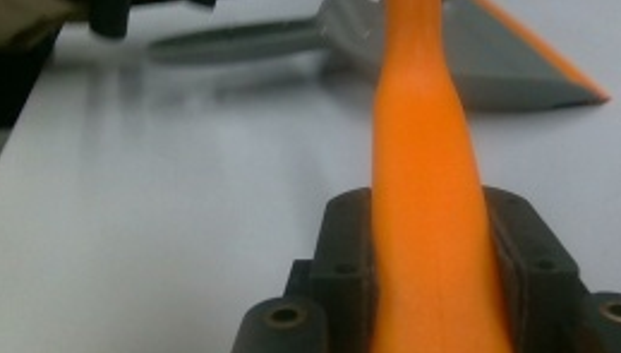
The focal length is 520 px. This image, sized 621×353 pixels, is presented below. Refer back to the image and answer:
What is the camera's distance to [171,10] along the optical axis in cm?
48.1

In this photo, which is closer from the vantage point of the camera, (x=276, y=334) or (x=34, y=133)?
(x=276, y=334)

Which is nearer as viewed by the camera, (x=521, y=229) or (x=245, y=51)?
(x=521, y=229)

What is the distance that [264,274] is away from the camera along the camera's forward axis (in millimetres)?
214

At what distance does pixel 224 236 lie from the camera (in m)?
0.235

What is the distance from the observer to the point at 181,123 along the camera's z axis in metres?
0.319

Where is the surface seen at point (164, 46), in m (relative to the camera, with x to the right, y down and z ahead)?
(-0.082, -0.074, 0.314)

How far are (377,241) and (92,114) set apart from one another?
0.293 m

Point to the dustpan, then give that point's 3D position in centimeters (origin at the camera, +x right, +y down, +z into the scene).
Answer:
[471, 42], at (11.2, -9.3, 35.5)

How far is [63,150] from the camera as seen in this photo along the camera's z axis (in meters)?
0.310

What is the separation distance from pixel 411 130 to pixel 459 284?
3.7 cm

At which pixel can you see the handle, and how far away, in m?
(423, 154), 0.098 m

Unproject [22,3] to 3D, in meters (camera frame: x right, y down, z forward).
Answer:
(-0.179, -0.108, 0.358)

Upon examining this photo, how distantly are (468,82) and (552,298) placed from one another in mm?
221

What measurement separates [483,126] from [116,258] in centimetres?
19.3

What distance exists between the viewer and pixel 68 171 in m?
0.292

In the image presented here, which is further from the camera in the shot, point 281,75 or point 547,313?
point 281,75

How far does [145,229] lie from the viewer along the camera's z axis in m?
0.247

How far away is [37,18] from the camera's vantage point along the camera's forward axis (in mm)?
368
